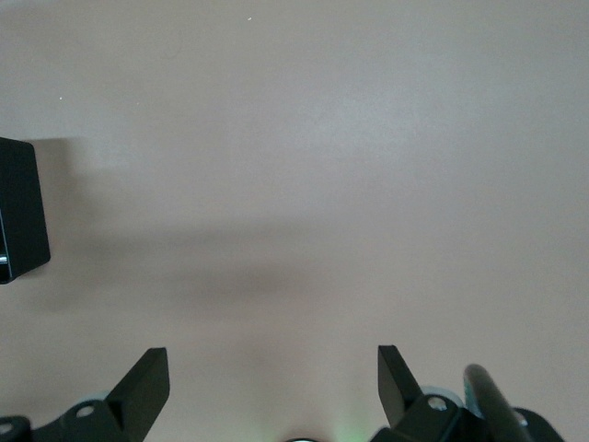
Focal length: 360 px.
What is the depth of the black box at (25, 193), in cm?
62.8
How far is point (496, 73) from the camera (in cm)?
59.1
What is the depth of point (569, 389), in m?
0.670
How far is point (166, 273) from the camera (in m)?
0.672
